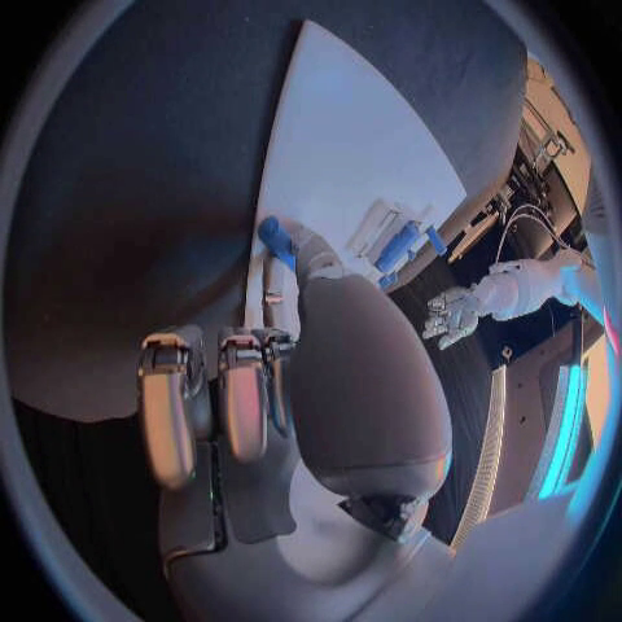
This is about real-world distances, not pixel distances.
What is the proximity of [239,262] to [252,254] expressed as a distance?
12mm

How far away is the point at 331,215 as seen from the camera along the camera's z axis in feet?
0.43

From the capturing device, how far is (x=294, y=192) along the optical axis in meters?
0.10

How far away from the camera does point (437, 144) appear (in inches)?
4.35

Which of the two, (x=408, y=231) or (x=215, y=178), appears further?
(x=408, y=231)

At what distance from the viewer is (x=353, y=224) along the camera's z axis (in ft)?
0.51

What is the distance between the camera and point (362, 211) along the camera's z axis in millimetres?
146

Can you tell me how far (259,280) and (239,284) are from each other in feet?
0.06

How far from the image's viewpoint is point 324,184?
10.4 centimetres

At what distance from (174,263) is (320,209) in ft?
0.35

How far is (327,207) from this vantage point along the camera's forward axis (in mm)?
123

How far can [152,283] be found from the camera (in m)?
0.09

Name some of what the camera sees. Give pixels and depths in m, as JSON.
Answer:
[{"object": "white task board", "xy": [350, 141], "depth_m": 0.086}]

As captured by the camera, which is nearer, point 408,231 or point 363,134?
point 363,134

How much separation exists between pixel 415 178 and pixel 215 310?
225 mm

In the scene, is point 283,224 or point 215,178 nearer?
point 215,178

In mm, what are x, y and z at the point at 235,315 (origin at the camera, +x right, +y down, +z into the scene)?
(-76, 5, 176)

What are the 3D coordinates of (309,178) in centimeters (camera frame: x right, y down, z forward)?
(0.1, -6.5, 9.5)
